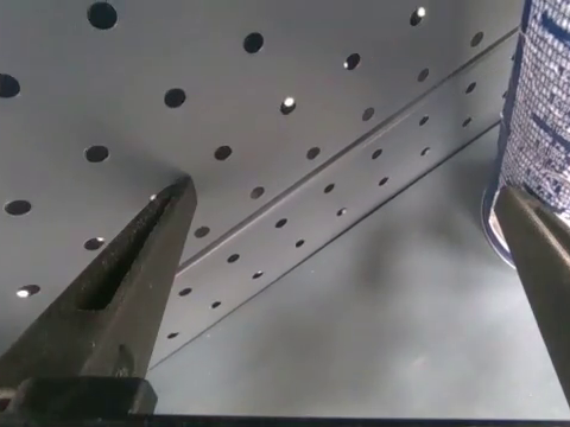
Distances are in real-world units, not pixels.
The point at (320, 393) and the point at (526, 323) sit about 9 cm from each other.
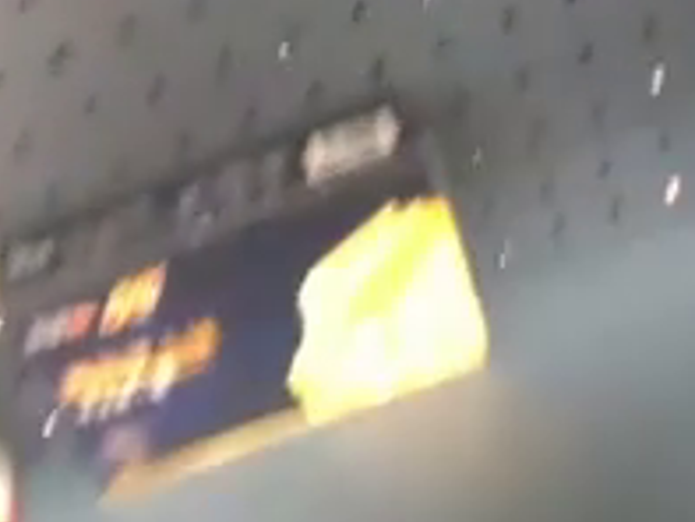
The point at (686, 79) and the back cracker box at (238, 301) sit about 19 cm from each other.
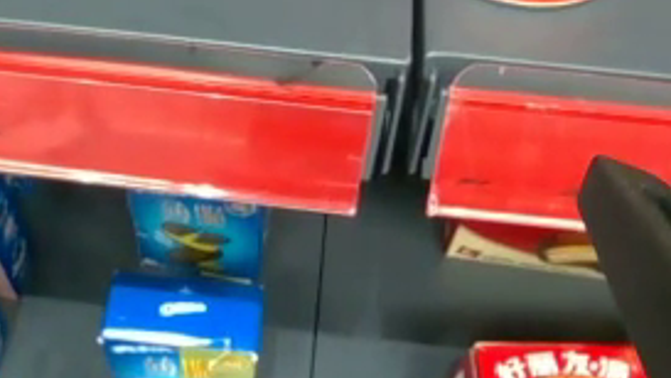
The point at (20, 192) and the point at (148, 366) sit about 21 cm from each other.
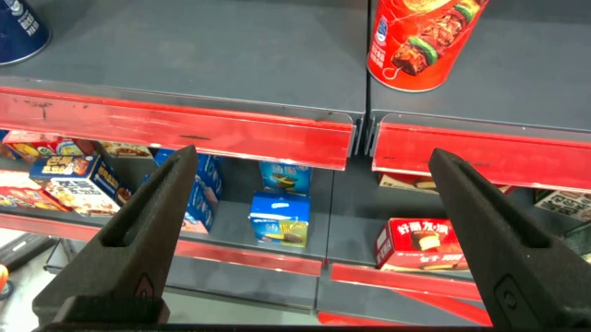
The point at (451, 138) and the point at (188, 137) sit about 21 cm from each other.
